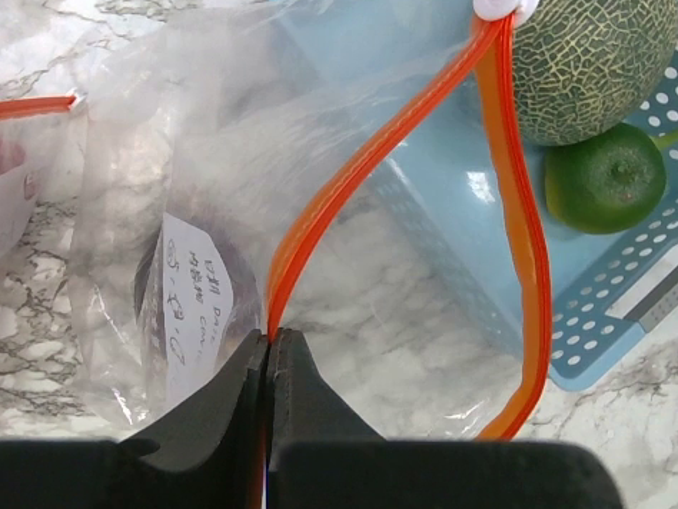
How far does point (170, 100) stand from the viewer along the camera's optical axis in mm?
358

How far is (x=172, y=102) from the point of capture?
1.175 feet

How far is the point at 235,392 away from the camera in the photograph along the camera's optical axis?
3.80 inches

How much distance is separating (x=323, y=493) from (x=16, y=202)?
0.320 metres

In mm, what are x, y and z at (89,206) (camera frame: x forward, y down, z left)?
(346, -30, 159)

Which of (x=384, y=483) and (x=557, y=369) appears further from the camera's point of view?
(x=557, y=369)

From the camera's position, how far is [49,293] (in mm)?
341

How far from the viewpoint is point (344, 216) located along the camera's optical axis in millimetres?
388

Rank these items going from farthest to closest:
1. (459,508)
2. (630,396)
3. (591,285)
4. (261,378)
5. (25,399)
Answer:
(630,396)
(591,285)
(25,399)
(261,378)
(459,508)

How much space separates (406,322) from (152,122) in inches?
8.62

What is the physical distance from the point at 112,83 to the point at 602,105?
28.9 cm

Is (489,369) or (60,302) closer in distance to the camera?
(60,302)

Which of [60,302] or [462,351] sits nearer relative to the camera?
[60,302]

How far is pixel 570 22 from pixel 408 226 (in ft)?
0.471

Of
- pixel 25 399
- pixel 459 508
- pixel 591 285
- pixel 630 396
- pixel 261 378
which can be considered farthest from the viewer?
pixel 630 396

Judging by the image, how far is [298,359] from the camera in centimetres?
11.6

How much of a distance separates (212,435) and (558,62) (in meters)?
0.291

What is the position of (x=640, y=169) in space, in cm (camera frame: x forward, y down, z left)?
(37.2, -5.4, -19.2)

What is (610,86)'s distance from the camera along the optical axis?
30.6cm

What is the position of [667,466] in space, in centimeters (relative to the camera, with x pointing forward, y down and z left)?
(45.7, 17.0, -26.1)

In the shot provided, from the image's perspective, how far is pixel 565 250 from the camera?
1.389 feet

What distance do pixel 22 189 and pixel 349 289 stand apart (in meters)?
0.213

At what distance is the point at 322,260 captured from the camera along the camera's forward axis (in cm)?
38.4
